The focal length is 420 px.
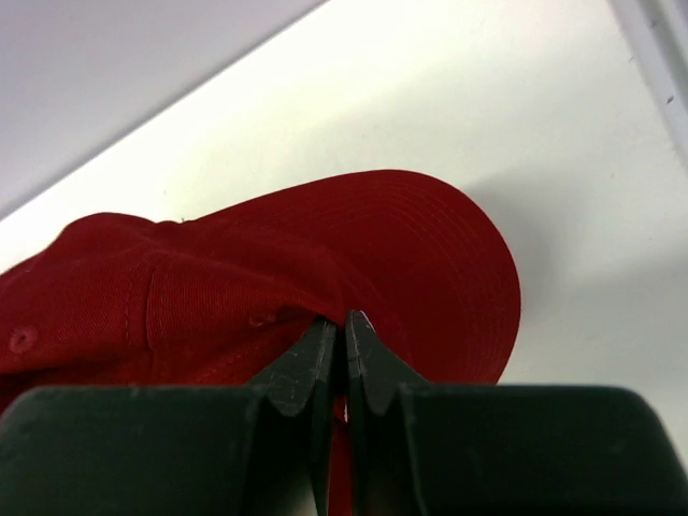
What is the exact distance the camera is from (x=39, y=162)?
52.0 cm

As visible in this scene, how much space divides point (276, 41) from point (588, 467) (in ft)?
1.48

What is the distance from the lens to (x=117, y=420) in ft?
0.10

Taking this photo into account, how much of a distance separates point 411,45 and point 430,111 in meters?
0.06

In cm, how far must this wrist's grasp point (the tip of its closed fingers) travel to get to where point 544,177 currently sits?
22.8

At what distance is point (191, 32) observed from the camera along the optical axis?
0.39m

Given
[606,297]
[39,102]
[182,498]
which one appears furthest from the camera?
[39,102]

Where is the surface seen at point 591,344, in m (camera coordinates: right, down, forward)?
(0.171, 0.060, 0.287)

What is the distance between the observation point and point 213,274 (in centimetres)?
14.4

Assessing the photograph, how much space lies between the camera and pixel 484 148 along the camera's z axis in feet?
1.06

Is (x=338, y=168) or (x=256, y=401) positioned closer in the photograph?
(x=256, y=401)

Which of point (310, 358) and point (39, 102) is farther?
point (39, 102)

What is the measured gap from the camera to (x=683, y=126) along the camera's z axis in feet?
0.92

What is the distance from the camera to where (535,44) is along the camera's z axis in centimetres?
31.0

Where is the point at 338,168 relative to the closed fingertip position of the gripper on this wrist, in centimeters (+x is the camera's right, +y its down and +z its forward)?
(0.0, -9.7, 22.8)

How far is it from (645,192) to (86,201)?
584 mm

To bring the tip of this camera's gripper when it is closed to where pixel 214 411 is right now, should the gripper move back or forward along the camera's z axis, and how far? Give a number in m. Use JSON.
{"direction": "back", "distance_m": 0.117}

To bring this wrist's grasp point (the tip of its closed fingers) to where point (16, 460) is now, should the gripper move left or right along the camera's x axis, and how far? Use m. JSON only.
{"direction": "left", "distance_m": 0.020}

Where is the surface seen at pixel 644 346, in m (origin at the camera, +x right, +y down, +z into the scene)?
(0.198, 0.059, 0.274)

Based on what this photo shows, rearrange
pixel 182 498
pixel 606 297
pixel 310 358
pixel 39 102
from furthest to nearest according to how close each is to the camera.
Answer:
pixel 39 102 > pixel 606 297 > pixel 310 358 > pixel 182 498

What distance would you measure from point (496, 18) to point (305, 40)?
17.1 centimetres

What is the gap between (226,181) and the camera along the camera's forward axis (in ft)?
1.42

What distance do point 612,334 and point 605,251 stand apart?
0.186 ft

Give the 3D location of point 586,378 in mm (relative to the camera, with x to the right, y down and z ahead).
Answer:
(167, 84, 287)

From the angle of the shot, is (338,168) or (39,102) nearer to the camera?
(338,168)

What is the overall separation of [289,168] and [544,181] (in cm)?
21.9

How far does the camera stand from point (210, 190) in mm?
441
